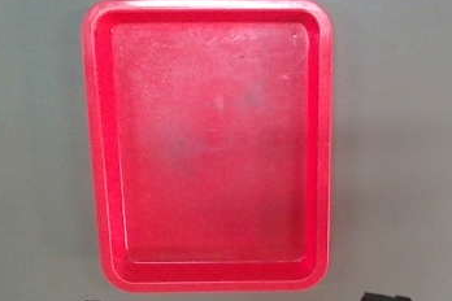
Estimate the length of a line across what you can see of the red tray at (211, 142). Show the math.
Real size ≈ 26.4 cm
Edge pixels: (91, 145), (330, 145)
Size in pixels = 330 - 91 = 239 px
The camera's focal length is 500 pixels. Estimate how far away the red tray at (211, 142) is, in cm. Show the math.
Distance = focal length · real size / size in pixels = 500 · 26.4 / 239 = 55.2 cm
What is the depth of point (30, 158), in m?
0.58
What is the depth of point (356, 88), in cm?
57.3
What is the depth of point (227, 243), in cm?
60.6
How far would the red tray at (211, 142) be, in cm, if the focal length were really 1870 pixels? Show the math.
Distance = focal length · real size / size in pixels = 1870 · 26.4 / 239 = 206.6 cm
